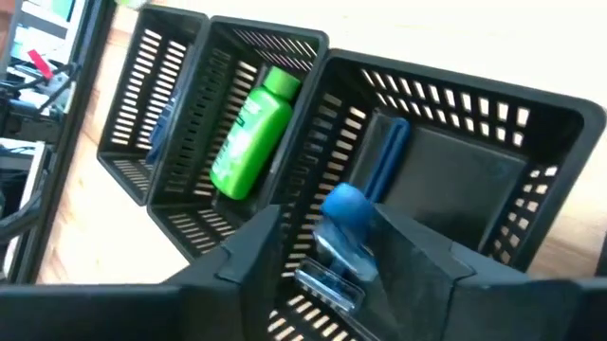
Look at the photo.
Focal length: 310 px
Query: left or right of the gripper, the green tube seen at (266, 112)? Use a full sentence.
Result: Relative to my fingers, the green tube seen at (266, 112) is on my left.
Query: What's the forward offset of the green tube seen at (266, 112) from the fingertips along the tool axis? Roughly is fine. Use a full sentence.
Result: Looking down the gripper's axis, the fingertips are behind the green tube seen at (266, 112) by 5 in.
